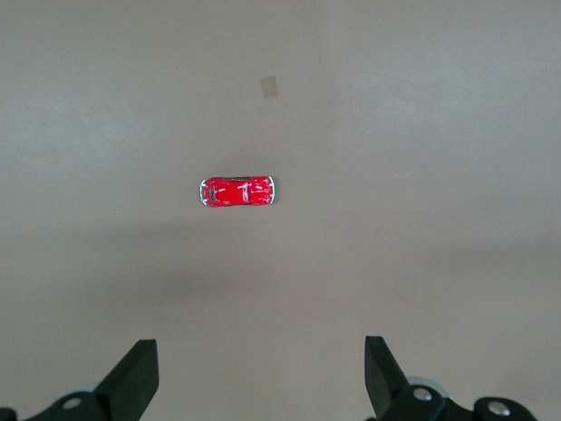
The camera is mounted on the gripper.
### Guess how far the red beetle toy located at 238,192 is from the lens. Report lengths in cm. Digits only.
53.9

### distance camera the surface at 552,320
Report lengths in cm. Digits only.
58.5

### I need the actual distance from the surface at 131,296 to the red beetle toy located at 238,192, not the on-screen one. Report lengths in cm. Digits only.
25.9

